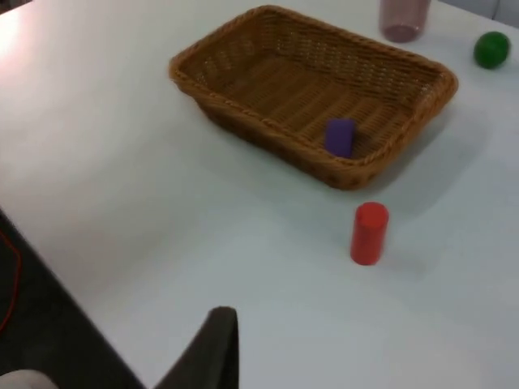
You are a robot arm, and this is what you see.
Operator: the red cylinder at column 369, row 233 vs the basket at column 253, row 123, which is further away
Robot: basket
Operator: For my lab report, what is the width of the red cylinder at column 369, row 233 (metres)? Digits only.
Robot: 0.027
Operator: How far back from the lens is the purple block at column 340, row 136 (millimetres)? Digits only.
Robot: 532
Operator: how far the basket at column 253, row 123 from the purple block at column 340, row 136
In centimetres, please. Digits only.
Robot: 9.5
